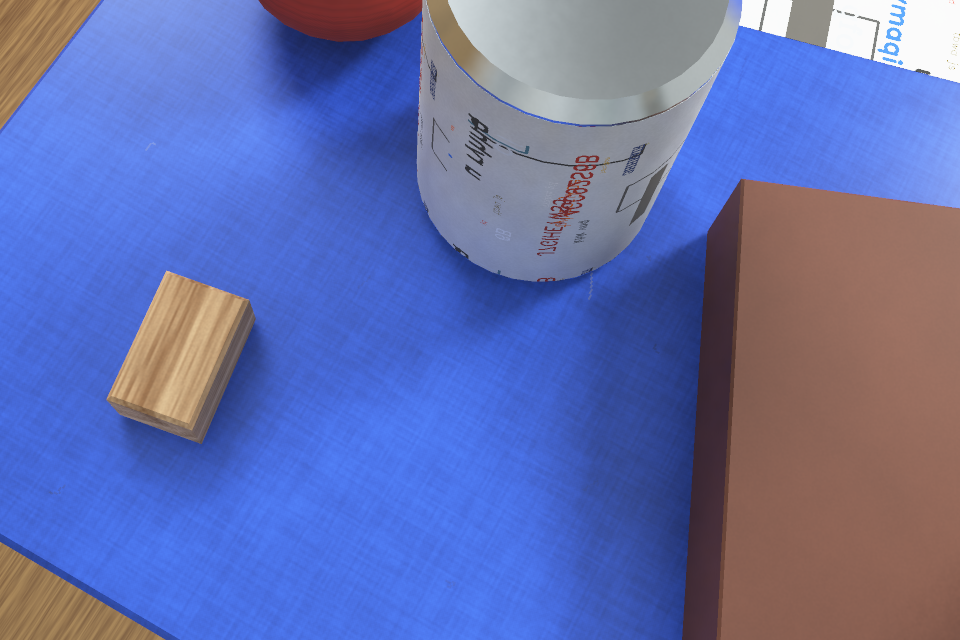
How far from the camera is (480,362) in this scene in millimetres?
361

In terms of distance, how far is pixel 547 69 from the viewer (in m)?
0.268

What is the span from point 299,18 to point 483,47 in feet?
0.355

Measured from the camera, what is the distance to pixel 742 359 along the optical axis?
32.3 centimetres

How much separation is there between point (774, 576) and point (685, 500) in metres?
0.050

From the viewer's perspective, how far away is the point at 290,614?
0.335m

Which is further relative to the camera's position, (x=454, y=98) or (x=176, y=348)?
(x=176, y=348)

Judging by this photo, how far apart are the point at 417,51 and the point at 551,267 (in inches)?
3.57

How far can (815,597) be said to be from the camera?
0.305 meters

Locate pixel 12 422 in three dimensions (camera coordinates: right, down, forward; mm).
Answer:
(-133, 29, 346)

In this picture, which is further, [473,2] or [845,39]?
[845,39]

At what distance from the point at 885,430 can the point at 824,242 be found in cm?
5.4

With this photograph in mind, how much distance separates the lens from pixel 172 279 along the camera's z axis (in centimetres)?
34.2

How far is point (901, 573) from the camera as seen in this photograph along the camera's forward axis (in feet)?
1.012

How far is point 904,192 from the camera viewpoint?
0.388m

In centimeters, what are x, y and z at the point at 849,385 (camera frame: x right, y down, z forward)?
(9.8, 1.7, 32.3)
